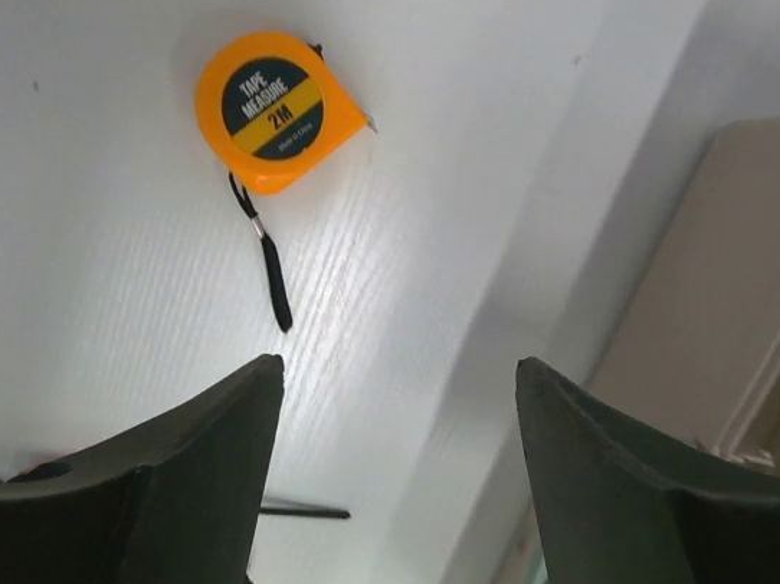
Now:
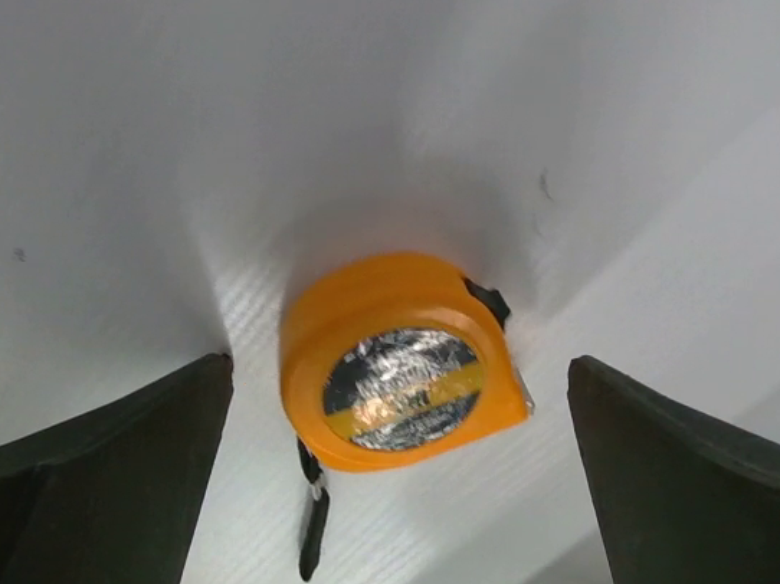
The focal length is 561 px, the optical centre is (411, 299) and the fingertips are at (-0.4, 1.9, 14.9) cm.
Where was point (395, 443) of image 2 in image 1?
[284, 153]
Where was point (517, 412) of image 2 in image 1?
[359, 120]
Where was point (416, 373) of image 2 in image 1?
[275, 93]
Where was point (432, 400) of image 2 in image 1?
[294, 113]
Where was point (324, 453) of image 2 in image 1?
[244, 176]
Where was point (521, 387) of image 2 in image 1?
[356, 105]
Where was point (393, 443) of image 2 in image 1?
[283, 153]
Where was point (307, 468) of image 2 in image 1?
[244, 206]
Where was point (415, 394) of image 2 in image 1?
[281, 109]
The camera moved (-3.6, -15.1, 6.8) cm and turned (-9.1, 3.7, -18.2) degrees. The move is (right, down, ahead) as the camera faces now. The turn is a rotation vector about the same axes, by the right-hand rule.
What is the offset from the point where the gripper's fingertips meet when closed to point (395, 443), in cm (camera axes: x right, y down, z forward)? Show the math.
Match in image 1: (284, 153)
Lens distortion: small
With the camera's turn undone = (284, 153) rotated by (9.1, -3.7, 18.2) degrees = (308, 9)
Parallax in y = 9 - 443 = -434 px
Pixels from centre = 9 - 299 = -290 px
Depth = (focal length * move down - pixels from centre * move ahead) / parallax = (561 * (-15.1) - (-290) * 6.8) / (-434) = (-8471.1 - (-1972)) / (-434) = -6499.1 / (-434) = 15.0 cm
Right of the camera = (x - centre x) * depth / focal length = (395 - 411) * 15.0 / 561 = -0.4 cm
Down from the camera = (y - centre y) * depth / focal length = (443 - 299) * 15.0 / 561 = 3.9 cm
From the fingertips = (right, down, depth) - fingertips = (-0.4, 3.9, 15.0) - (-0.4, 1.9, 14.9) = (0.0, 2.0, 0.1) cm
Between the fingers? maybe
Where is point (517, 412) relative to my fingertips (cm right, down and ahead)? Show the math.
Match in image 1: (359, 120)
Lens distortion: small
With the camera's turn undone = (359, 120) rotated by (9.1, -3.7, 18.2) degrees = (396, 2)
Parallax in y = 2 - 412 = -410 px
Pixels from centre = 2 - 299 = -297 px
Depth = (focal length * move down - pixels from centre * move ahead) / parallax = (561 * (-15.1) - (-297) * 6.8) / (-410) = (-8471.1 - (-2019.6)) / (-410) = -6451.5 / (-410) = 15.7 cm
Right of the camera = (x - centre x) * depth / focal length = (517 - 411) * 15.7 / 561 = 3.0 cm
Down from the camera = (y - centre y) * depth / focal length = (412 - 299) * 15.7 / 561 = 3.2 cm
From the fingertips = (right, down, depth) - fingertips = (3.0, 3.2, 15.7) - (-0.4, 1.9, 14.9) = (3.4, 1.3, 0.8) cm
Between the fingers? maybe
